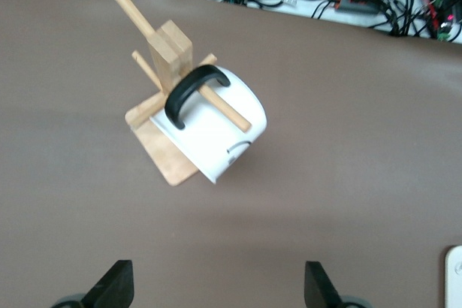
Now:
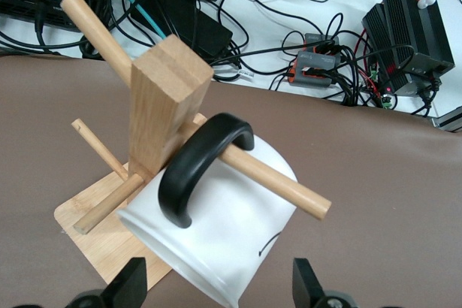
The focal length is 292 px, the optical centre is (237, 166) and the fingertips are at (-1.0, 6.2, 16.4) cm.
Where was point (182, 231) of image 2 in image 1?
[179, 133]
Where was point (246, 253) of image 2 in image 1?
[219, 149]
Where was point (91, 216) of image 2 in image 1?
[139, 120]
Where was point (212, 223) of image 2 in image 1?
[198, 129]
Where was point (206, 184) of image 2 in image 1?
[196, 106]
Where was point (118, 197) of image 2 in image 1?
[154, 109]
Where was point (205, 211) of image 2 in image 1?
[194, 121]
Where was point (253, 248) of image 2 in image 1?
[223, 147]
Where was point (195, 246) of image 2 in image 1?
[185, 142]
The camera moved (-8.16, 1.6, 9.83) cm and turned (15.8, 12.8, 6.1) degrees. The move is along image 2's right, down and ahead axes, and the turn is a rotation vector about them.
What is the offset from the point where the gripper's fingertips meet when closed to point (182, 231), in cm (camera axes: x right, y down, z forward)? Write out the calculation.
Match in image 1: (179, 133)
Lens distortion: small
Corrected for the turn = (179, 133) rotated by (-15.8, -12.8, -6.1) degrees = (106, 226)
Parallax in x = 106 − 182 = -76 px
Pixels from centre = 106 − 237 = -131 px
Depth = (focal length × move right − pixels from centre × move ahead) ÷ parallax = (292 × (-8.16) − (-131) × 9.83) ÷ (-76) = (-2382.72 − (-1287.73)) ÷ (-76) = -1094.99 ÷ (-76) = 14.4 cm
Right of the camera = (x − centre x) × depth ÷ focal length = (182 − 237) × 14.4 ÷ 292 = -2.7 cm
Down from the camera = (y − centre y) × depth ÷ focal length = (231 − 166) × 14.4 ÷ 292 = 3.2 cm
Offset = (right, down, depth) − fingertips = (-2.7, 3.2, 14.4) − (-1.0, 6.2, 16.4) = (-1.7, -3.0, -2.0) cm
Between the fingers? no
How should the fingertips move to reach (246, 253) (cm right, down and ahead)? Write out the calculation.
Match in image 1: (219, 149)
Lens distortion: small
Corrected for the turn = (219, 149) rotated by (-15.8, -12.8, -6.1) degrees = (153, 238)
Parallax in x = 153 − 246 = -93 px
Pixels from centre = 153 − 237 = -84 px
Depth = (focal length × move right − pixels from centre × move ahead) ÷ parallax = (292 × (-8.16) − (-84) × 9.83) ÷ (-93) = (-2382.72 − (-825.72)) ÷ (-93) = -1557 ÷ (-93) = 16.7 cm
Right of the camera = (x − centre x) × depth ÷ focal length = (246 − 237) × 16.7 ÷ 292 = 0.5 cm
Down from the camera = (y − centre y) × depth ÷ focal length = (253 − 166) × 16.7 ÷ 292 = 5.0 cm
Offset = (right, down, depth) − fingertips = (0.5, 5.0, 16.7) − (-1.0, 6.2, 16.4) = (1.5, -1.2, 0.3) cm
Between the fingers? maybe
